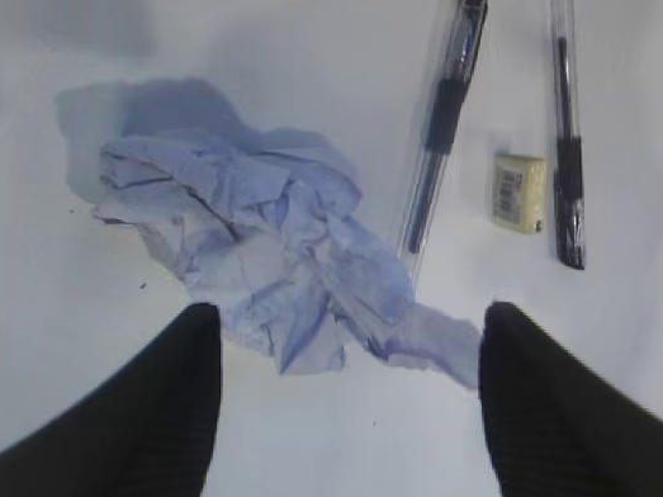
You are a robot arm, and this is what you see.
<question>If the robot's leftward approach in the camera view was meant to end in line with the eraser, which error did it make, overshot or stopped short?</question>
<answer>overshot</answer>
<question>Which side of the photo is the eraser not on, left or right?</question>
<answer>left</answer>
